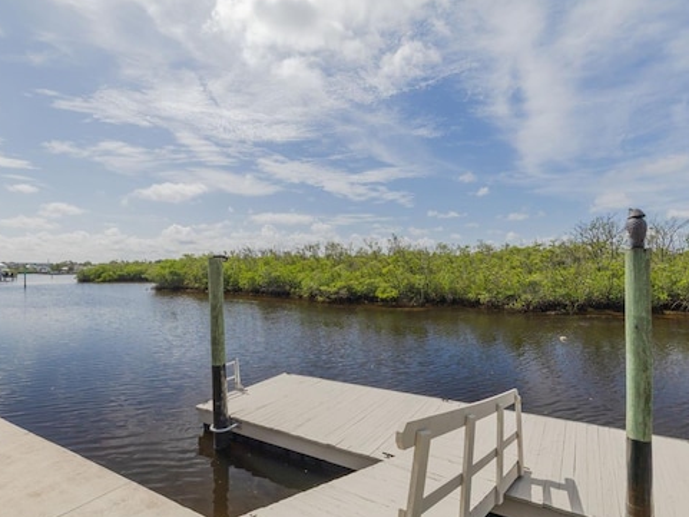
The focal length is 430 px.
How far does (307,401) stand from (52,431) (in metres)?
4.58

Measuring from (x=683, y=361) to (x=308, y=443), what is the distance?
37.2 ft

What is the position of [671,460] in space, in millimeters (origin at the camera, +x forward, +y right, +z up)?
(4831, 3890, -2410)

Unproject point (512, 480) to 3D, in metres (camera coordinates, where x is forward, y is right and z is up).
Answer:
(4.23, 1.71, -2.27)

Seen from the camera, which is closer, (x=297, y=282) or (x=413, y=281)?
(x=413, y=281)

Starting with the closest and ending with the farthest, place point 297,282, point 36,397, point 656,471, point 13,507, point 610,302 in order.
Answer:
point 13,507
point 656,471
point 36,397
point 610,302
point 297,282

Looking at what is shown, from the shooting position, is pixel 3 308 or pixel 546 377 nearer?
pixel 546 377

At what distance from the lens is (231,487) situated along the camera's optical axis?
5717 millimetres

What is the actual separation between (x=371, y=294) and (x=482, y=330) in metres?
11.8

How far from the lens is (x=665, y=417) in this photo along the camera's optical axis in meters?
7.68

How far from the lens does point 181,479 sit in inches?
235

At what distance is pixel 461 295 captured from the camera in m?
25.5

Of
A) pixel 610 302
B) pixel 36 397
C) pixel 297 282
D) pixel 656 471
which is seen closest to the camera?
pixel 656 471

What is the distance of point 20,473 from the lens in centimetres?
393

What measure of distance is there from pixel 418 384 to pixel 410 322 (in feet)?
32.2

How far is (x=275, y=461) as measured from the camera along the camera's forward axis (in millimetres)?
6313

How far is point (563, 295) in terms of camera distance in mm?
21860

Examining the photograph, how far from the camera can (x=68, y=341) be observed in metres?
16.2

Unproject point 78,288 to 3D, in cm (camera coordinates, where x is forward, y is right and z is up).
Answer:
(5174, -3083, -363)

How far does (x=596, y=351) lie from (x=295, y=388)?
33.2ft

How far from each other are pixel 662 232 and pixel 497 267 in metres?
10.8

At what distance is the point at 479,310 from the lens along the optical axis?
24.0 metres

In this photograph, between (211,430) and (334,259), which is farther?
(334,259)
